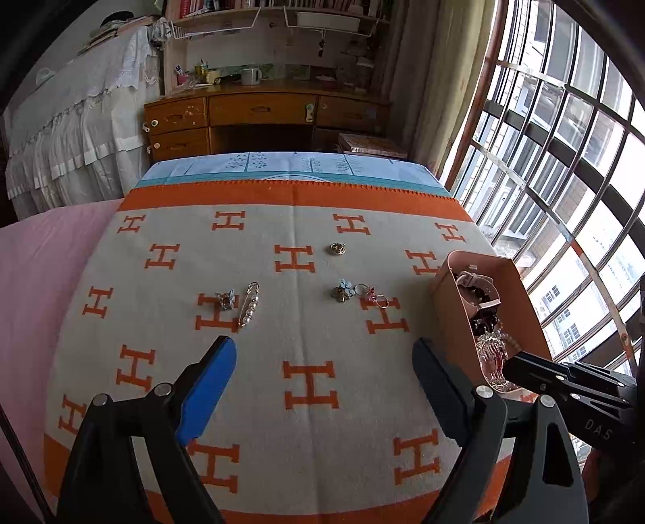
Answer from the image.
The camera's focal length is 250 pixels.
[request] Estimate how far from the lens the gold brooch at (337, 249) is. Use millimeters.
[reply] 306 millimeters
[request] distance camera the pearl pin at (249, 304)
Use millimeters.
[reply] 243 millimeters
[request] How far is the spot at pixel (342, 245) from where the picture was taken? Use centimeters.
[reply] 30.8 centimeters
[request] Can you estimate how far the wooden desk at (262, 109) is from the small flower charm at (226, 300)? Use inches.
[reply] 40.1 inches
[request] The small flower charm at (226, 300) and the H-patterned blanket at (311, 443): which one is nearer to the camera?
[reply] The H-patterned blanket
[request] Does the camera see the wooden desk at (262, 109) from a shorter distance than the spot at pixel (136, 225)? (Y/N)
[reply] N
